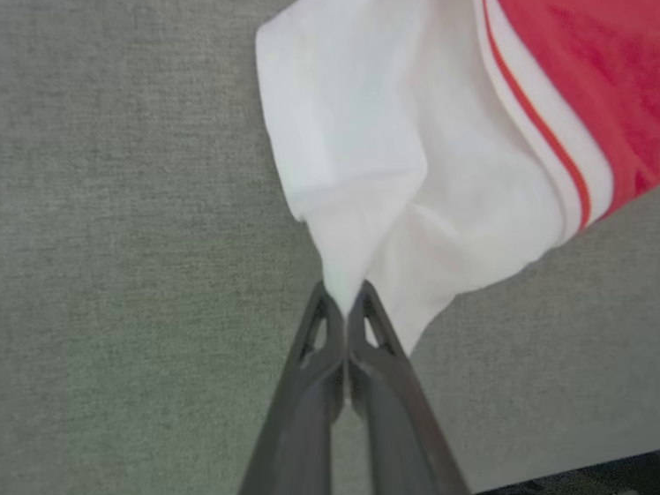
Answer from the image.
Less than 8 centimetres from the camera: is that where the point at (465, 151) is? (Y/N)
N
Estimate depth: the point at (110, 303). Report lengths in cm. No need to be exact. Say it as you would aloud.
fourteen centimetres
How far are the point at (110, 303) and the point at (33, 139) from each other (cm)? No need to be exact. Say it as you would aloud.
six centimetres
